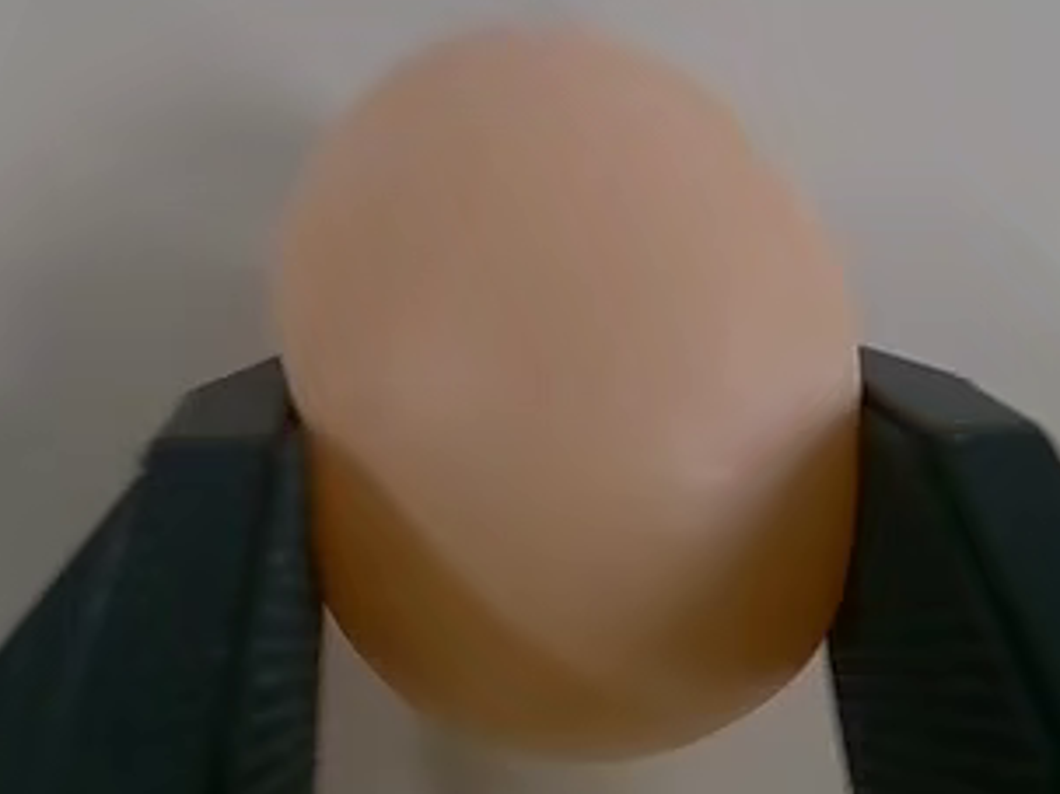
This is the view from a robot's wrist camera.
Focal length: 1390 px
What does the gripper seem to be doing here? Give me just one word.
Grasping
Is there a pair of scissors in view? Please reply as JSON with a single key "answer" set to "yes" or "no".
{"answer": "no"}
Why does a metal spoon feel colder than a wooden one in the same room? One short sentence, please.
Metal conducts heat away from your hand faster than wood does.
need width of the loose egg near (x=571, y=379)
Around 3 cm.
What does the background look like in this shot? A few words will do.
A plain, pale grey surface
